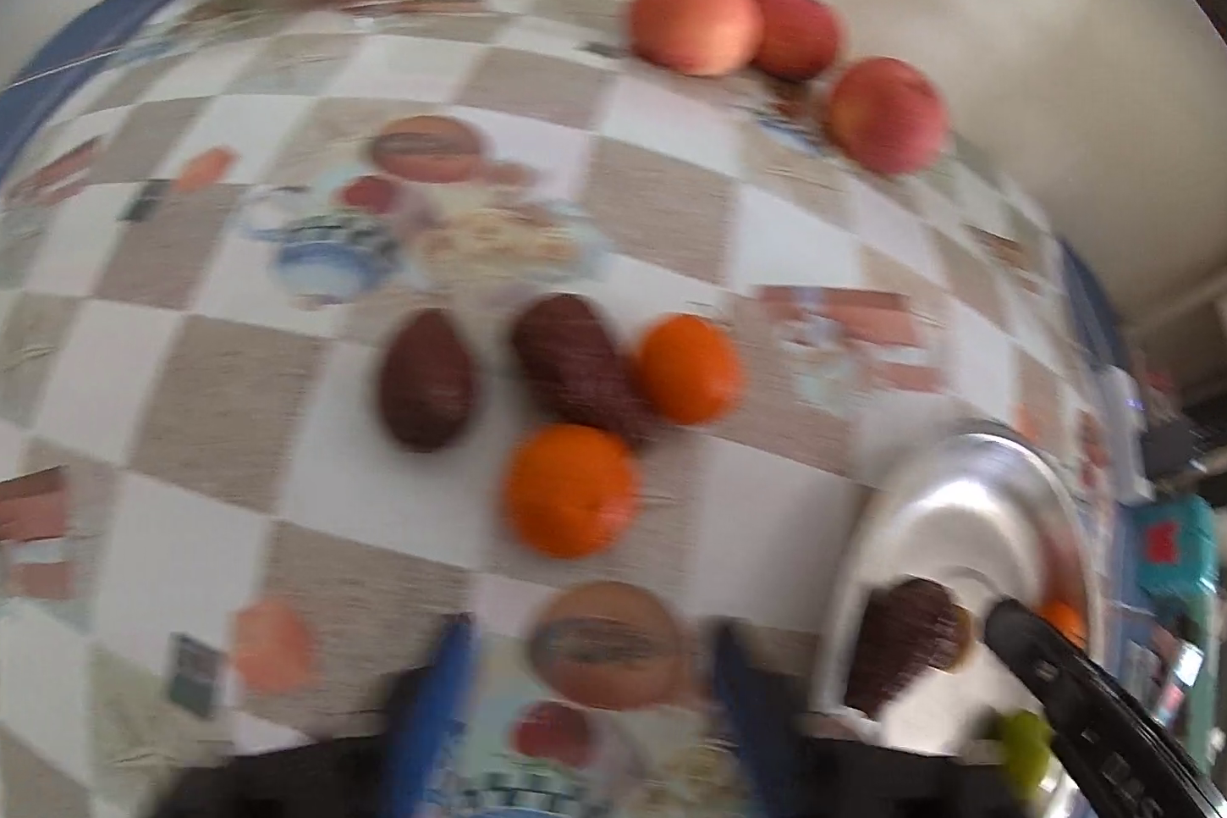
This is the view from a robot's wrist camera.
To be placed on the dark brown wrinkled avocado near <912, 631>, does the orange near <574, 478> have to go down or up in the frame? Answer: Down
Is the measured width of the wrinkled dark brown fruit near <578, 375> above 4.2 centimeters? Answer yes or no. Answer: No
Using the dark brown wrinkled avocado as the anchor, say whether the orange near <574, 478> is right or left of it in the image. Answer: Left
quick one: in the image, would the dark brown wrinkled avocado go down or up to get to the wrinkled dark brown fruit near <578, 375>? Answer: Up
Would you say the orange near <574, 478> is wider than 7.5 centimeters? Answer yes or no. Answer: No
